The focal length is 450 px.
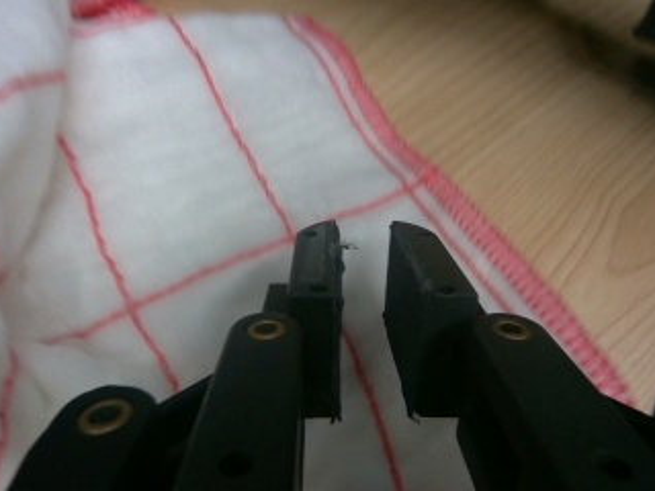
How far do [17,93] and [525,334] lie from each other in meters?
0.126

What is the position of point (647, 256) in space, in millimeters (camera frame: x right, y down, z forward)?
(100, 4, 139)

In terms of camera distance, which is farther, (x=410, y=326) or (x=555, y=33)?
(x=555, y=33)

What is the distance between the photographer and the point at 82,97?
149 millimetres

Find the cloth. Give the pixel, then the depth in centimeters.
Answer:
(175,185), 13.7 centimeters

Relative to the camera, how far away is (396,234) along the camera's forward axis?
0.098m

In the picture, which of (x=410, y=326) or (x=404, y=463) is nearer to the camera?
(x=410, y=326)

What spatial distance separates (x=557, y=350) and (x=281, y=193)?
9.3cm

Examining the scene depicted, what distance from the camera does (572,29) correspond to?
0.604ft

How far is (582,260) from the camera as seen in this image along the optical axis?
13.7 centimetres

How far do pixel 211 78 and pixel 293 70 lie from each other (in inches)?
1.16

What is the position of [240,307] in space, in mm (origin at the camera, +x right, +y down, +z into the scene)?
(-24, 17, 122)

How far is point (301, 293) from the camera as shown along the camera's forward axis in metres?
0.076

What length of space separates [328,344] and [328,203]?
2.69 inches

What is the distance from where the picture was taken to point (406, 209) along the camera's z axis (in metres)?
0.140

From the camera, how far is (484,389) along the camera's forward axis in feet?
0.210

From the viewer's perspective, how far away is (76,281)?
0.121 m

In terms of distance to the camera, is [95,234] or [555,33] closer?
[95,234]
